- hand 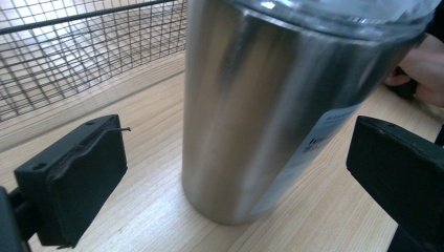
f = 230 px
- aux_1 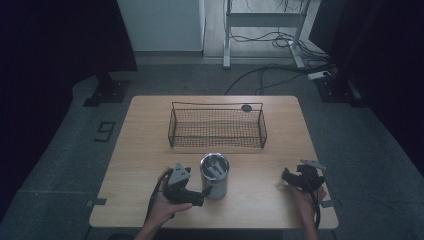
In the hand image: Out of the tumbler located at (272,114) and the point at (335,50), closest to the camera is the point at (335,50).
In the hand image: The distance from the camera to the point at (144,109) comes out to 23.9 centimeters.
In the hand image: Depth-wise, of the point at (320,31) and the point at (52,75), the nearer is the point at (320,31).
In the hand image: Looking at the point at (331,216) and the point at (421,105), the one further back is the point at (421,105).
